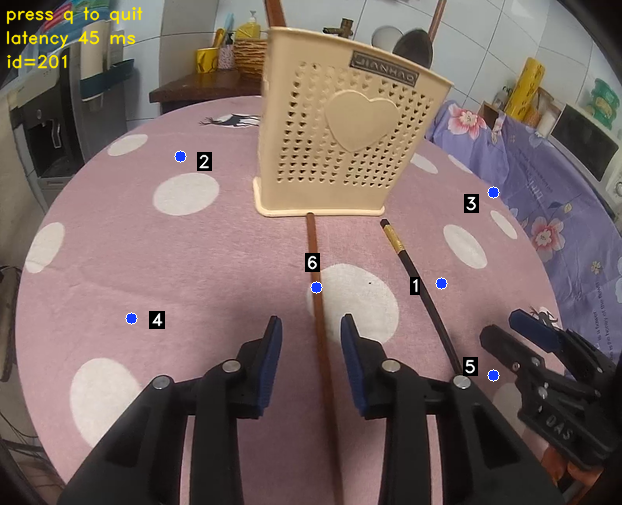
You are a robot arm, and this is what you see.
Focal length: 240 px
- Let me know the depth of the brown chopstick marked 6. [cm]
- 17.2 centimetres.
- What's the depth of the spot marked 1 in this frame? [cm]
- 20.2 centimetres.
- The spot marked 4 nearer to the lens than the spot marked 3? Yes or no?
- Yes.
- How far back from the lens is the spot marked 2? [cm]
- 24.5 centimetres.
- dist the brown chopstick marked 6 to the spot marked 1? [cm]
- 12.3 centimetres.
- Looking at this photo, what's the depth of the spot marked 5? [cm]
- 15.0 centimetres.
